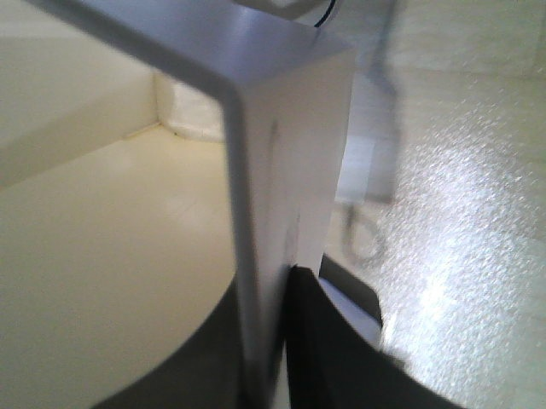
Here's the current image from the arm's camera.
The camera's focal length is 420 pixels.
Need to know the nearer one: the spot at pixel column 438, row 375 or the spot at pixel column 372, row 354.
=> spot at pixel column 372, row 354
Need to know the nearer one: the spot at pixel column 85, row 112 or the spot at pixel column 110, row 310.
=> spot at pixel column 110, row 310
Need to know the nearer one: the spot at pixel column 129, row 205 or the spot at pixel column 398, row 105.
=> spot at pixel column 129, row 205
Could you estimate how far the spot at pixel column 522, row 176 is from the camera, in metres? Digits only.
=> 0.626
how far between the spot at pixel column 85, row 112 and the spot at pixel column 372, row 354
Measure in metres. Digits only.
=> 0.404
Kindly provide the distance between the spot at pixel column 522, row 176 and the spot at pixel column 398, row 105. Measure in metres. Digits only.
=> 0.208
